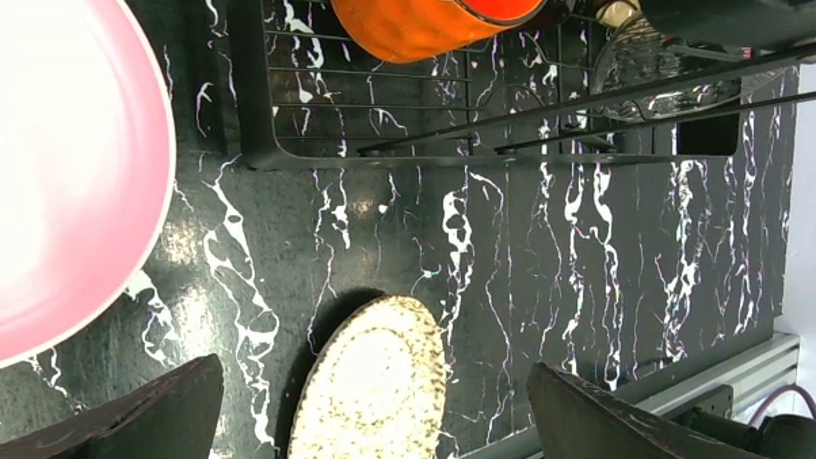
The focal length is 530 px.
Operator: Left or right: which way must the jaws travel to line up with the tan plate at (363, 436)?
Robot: left
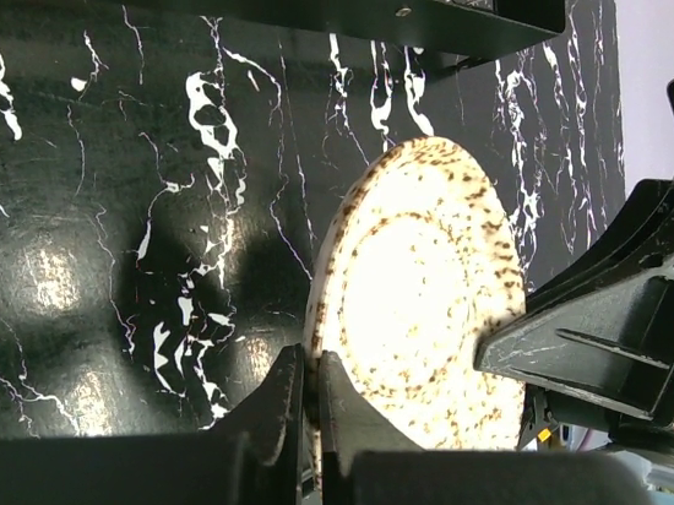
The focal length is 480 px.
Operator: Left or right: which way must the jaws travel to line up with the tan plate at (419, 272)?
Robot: right
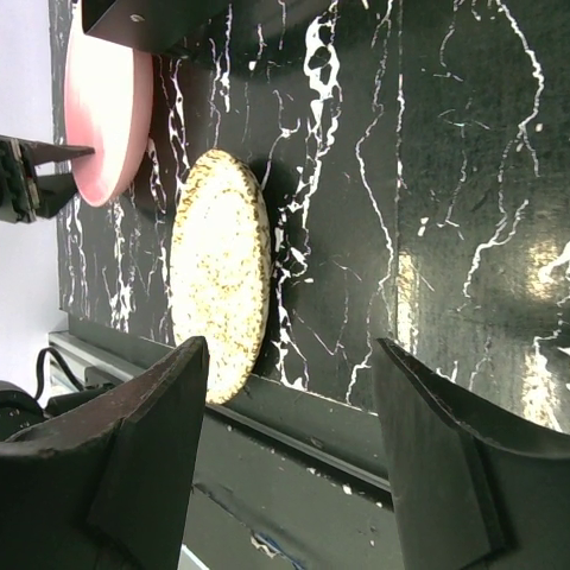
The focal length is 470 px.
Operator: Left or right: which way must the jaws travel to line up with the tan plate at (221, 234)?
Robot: left
